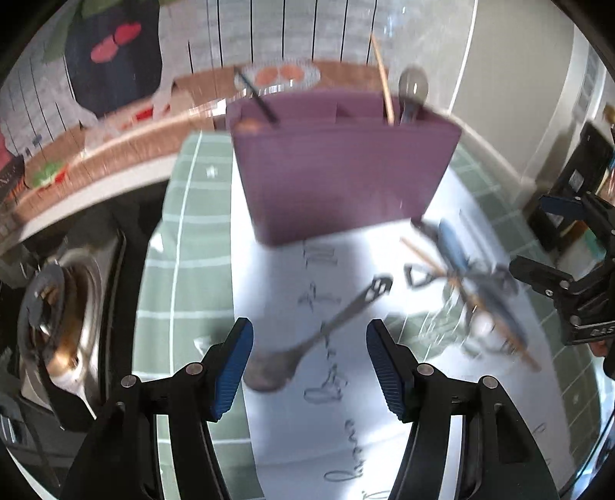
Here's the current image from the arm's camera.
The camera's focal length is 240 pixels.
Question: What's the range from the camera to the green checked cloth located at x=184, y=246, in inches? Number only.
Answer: 7.4

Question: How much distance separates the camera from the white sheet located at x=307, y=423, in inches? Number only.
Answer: 4.9

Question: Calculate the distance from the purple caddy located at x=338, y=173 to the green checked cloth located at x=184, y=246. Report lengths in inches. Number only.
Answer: 5.6

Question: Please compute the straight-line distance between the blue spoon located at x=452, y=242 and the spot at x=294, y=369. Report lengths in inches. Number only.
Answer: 7.1

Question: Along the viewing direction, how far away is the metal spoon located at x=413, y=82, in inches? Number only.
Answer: 6.6

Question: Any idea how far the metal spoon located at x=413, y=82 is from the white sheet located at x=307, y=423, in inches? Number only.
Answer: 11.8

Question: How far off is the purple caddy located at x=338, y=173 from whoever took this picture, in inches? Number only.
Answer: 6.0

